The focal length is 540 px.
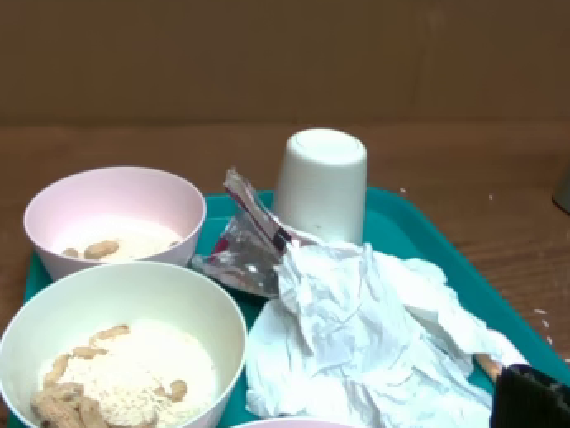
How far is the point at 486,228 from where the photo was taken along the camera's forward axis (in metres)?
0.47

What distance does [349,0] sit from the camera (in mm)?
578

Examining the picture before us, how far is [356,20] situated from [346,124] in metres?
0.12

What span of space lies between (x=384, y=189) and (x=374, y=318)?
0.788 feet

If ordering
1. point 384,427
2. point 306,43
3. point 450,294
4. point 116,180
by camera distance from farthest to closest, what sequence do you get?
1. point 306,43
2. point 116,180
3. point 450,294
4. point 384,427

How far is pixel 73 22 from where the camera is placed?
1.718ft

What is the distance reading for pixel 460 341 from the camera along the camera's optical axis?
318 millimetres

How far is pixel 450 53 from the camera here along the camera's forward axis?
25.13 inches

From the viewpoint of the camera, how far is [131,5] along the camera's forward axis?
0.53 metres

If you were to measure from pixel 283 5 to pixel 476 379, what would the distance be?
16.30 inches

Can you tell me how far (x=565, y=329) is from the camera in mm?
374

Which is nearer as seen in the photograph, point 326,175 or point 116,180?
point 326,175

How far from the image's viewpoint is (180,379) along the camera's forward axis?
0.940ft

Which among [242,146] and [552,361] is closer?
[552,361]

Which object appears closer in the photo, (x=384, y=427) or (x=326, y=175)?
(x=384, y=427)

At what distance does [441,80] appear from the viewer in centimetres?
65.5

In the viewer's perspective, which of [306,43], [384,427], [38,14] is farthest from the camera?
[306,43]

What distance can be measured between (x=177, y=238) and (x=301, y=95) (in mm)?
298

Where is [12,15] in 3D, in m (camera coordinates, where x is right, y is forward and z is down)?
(-0.273, 0.506, -0.198)

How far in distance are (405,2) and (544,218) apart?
273mm

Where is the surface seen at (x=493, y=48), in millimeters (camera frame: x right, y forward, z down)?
(244, 648, -196)

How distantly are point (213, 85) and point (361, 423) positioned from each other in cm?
42.2

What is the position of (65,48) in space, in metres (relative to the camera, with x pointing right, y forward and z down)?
(-0.229, 0.535, -0.172)
